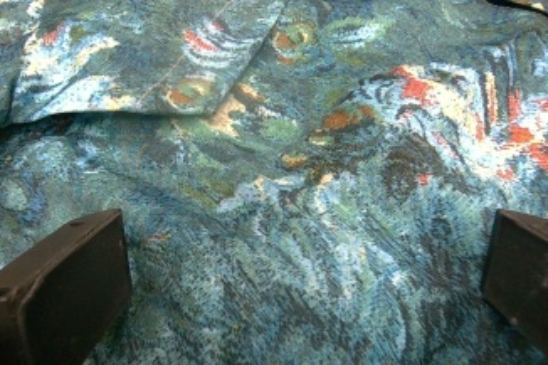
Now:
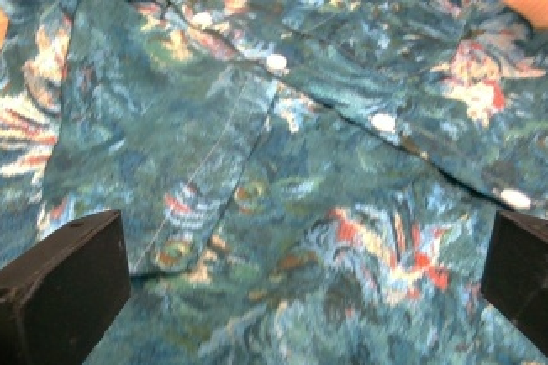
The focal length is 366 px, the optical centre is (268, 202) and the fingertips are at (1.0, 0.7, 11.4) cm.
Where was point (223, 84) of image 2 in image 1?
out of view
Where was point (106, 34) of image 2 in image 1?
out of view
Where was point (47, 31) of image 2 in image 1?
out of view
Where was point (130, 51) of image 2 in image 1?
out of view
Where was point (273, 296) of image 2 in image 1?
[314, 165]
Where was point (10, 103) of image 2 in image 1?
out of view
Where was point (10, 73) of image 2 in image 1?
out of view
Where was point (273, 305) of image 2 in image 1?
[314, 176]
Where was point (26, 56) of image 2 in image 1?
out of view
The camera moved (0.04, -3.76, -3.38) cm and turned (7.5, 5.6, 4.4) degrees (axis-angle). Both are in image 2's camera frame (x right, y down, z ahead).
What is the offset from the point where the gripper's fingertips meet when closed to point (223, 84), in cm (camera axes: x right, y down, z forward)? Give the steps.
Same point in image 1: out of view, so can't triangulate
Depth ≈ 21.3 cm
Right of the camera = (x − centre x) × depth / focal length = (223 − 268) × 21.3 / 366 = -2.6 cm
Down from the camera = (y − centre y) × depth / focal length = (84 − 202) × 21.3 / 366 = -6.9 cm
Offset = (right, down, depth) − fingertips = (-2.6, -6.9, 21.3) − (1.0, 0.7, 11.4) = (-3.6, -7.6, 9.9) cm
Between the fingers? no
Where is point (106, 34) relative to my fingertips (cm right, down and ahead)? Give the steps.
Same point in image 1: out of view, so can't triangulate
Depth ≈ 19.1 cm
Right of the camera = (x − centre x) × depth / focal length = (106 − 268) × 19.1 / 366 = -8.5 cm
Down from the camera = (y − centre y) × depth / focal length = (34 − 202) × 19.1 / 366 = -8.8 cm
Offset = (right, down, depth) − fingertips = (-8.5, -8.8, 19.1) − (1.0, 0.7, 11.4) = (-9.5, -9.5, 7.7) cm
Between the fingers? no
